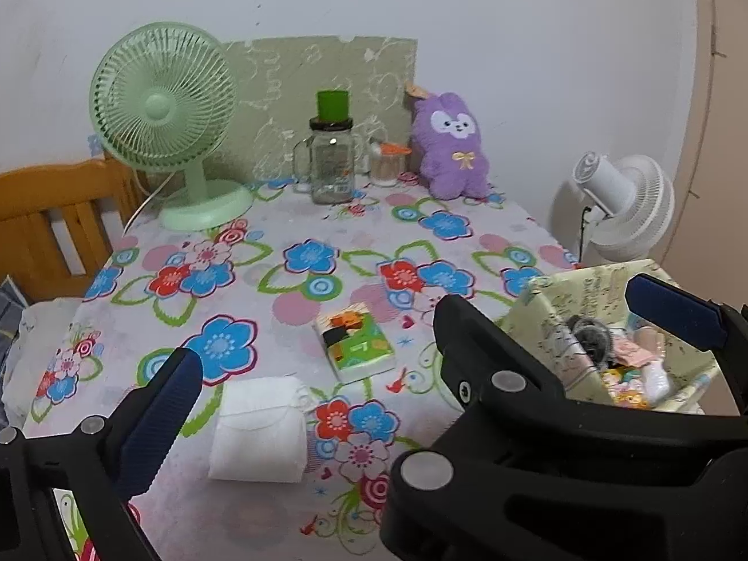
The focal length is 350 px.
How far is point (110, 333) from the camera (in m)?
0.34
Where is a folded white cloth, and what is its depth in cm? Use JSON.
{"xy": [259, 430], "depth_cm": 24.2}
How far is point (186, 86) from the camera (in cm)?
38.0
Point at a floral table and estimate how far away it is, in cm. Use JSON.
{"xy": [248, 526], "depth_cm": 18.5}
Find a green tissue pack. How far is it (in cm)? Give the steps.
Pixel: (353, 344)
Opposite edges: (327, 354), (382, 332)
Apparent span = √((382 − 327)² + (354 − 332)²) = 59 px
Actual span ≈ 5.4 cm
Distance from the camera = focal length × actual span / apparent span = 350 × 5.4 / 59 = 32.0 cm
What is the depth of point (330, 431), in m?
0.26
